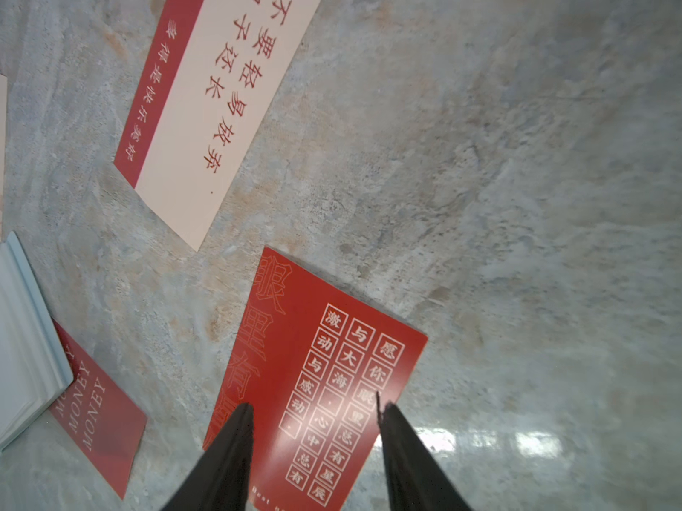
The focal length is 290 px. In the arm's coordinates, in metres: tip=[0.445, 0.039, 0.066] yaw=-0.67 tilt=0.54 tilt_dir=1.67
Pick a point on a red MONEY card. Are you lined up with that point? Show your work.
Red MONEY card: pixel (321, 352)
Going straight down, the gripper lands at: (365, 354)
Error right in the image ≈ -0.025 m
Error up in the image ≈ -0.003 m
Image right, in the arm's axes = (cos(yaw), sin(yaw)) = (cos(-0.67), sin(-0.67)) = (0.784, -0.621)
Image up, in the arm's axes = (-sin(yaw), cos(yaw)) = (0.621, 0.784)
Move = error right × image right + error up × image up = -0.025 × (0.784, -0.621) + (-0.003) × (0.621, 0.784) = (-0.021, 0.013) m
New position = tip + move = (0.445, 0.039) + (-0.021, 0.013) = (0.424, 0.052) m
Distance to move = √((-0.021)² + 0.013²) = 0.025 m
Lined up (within 0.02 m)? 0.025 ≥ 0.02, so no
